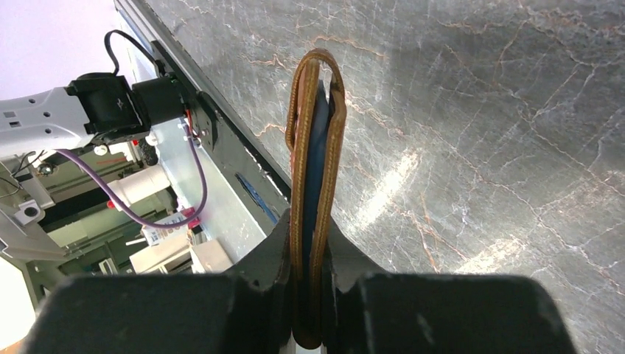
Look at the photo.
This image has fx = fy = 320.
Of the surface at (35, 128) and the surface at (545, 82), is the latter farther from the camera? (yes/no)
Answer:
No
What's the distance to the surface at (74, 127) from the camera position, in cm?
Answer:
The depth is 36.3 cm.
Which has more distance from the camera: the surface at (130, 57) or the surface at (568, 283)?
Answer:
That's the surface at (130, 57).
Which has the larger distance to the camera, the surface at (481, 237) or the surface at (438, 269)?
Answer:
The farther one is the surface at (438, 269).
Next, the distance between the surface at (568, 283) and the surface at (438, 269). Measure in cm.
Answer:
Around 7.5 cm, point to point.
